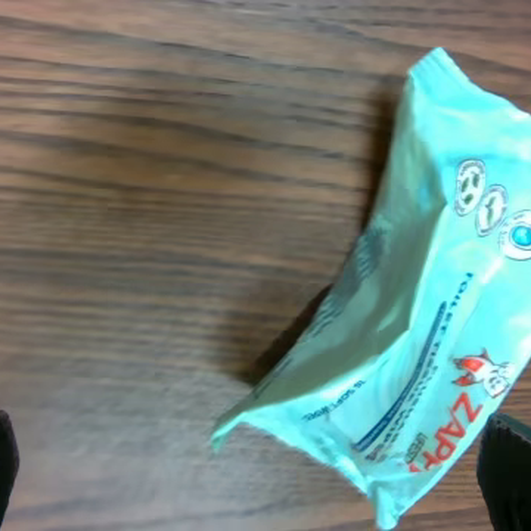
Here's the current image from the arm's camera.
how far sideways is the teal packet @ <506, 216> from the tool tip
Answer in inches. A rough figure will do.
right by 3 in
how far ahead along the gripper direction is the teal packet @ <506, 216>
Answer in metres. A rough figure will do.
0.04 m
